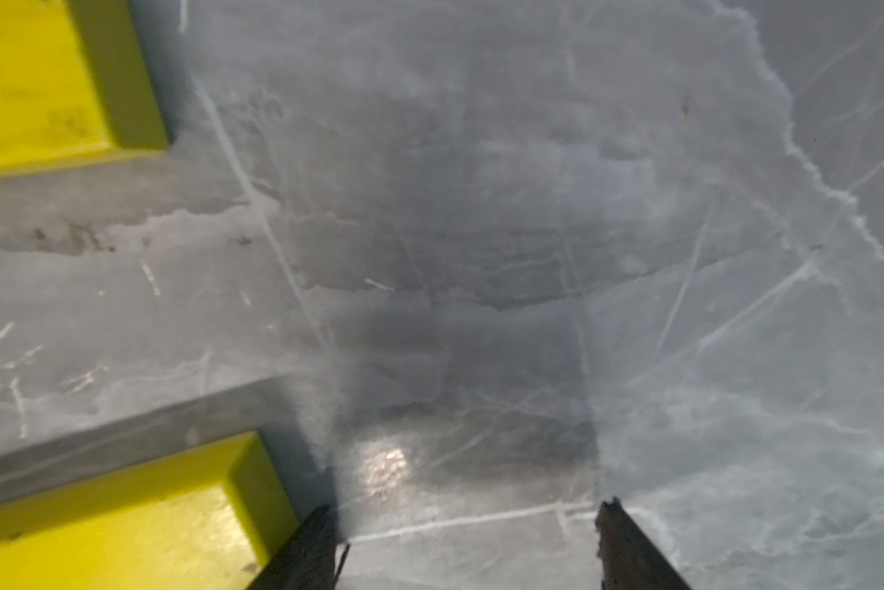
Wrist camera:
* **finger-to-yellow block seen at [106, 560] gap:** 7.3 centimetres.
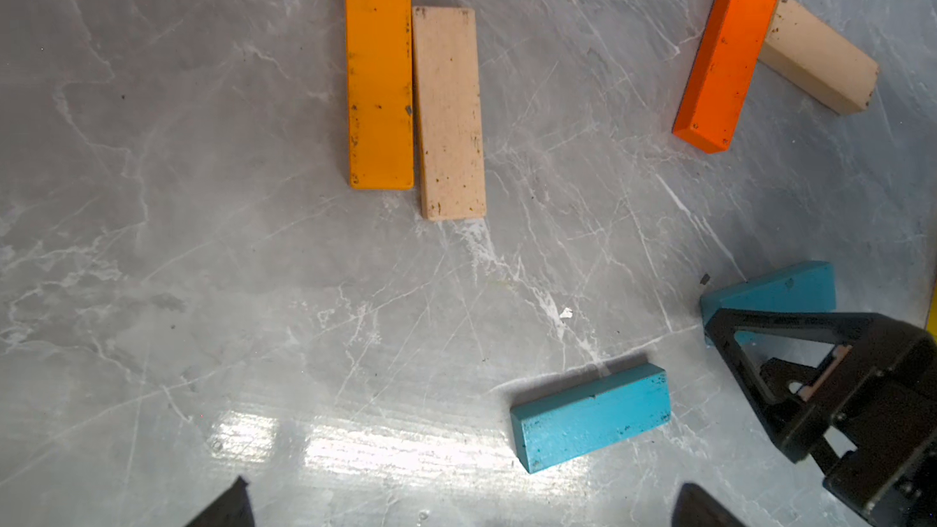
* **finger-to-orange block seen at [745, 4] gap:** 27.8 centimetres.
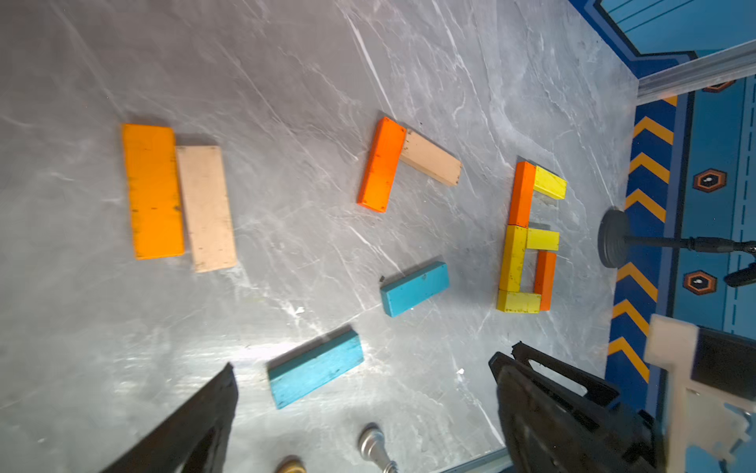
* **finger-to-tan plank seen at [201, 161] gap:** 19.2 centimetres.
